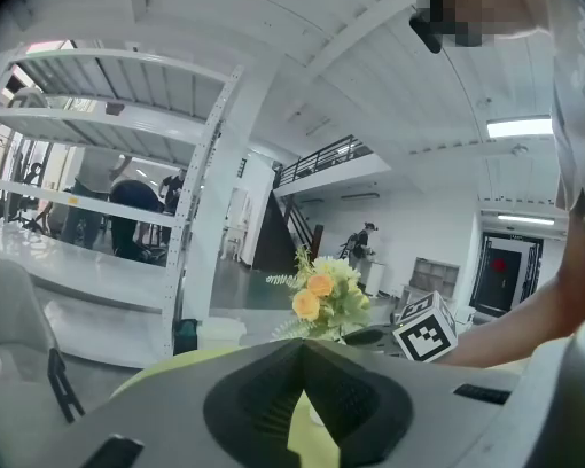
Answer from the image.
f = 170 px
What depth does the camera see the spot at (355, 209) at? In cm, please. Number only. 471.1
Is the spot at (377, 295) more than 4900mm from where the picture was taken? no
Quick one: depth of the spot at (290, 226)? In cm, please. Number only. 576.7
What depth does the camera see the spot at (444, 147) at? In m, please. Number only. 1.881
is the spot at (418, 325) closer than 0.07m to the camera no
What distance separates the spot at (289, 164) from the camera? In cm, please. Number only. 775.6
